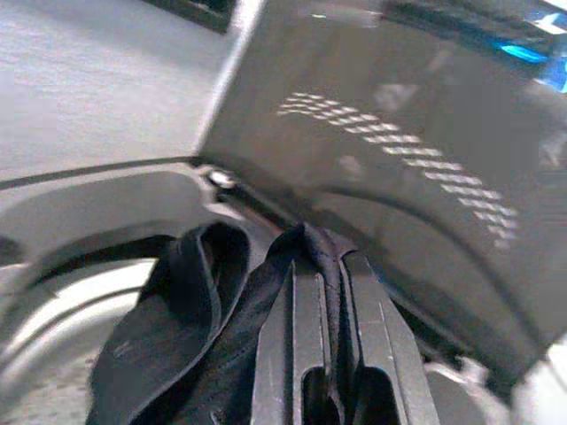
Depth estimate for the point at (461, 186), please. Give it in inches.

approximately 12.7 inches

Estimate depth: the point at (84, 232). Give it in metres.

approximately 0.358 metres

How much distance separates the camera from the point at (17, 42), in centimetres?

approximately 41.1 centimetres

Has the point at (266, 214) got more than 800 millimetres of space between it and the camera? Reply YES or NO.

NO

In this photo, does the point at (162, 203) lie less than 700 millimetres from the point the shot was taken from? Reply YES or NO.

YES

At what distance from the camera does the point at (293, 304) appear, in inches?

approximately 3.0 inches

